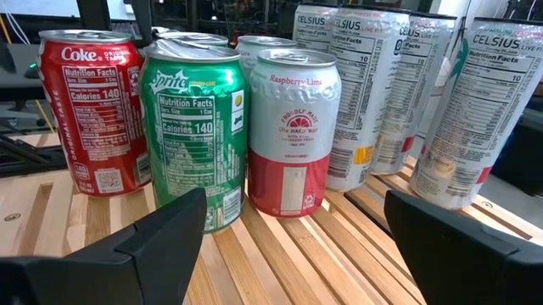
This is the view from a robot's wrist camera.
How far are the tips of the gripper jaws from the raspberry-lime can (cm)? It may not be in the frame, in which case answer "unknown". 7.8
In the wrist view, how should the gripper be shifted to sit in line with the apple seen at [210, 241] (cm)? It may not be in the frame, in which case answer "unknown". unknown
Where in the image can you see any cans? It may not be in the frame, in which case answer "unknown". [292, 211]
